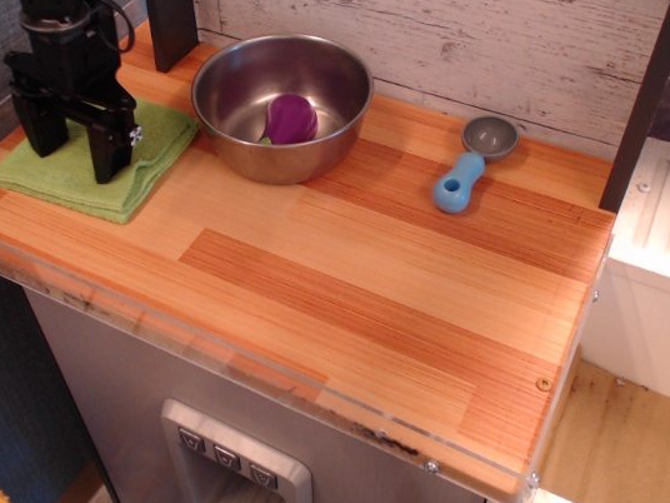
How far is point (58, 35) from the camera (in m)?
0.434
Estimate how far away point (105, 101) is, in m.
0.457
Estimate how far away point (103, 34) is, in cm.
46.8
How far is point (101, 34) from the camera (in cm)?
46.7
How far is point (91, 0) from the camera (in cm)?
46.0
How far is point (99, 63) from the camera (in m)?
0.475
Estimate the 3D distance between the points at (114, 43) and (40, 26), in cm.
5.7
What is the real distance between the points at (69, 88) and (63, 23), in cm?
4.3
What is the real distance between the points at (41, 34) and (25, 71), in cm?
5.5
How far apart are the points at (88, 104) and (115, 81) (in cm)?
2.7
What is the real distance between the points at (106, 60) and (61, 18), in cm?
5.0
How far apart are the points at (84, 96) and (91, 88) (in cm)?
0.9
